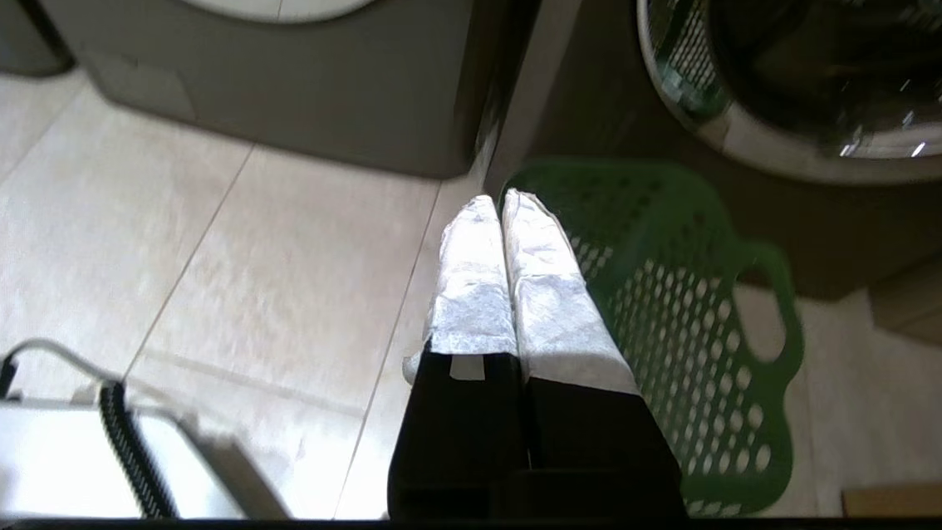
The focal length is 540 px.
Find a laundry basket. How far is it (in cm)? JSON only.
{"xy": [662, 252], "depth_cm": 70.8}
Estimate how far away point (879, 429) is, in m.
0.796
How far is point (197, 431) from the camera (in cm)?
70.8
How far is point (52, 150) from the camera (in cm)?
89.3
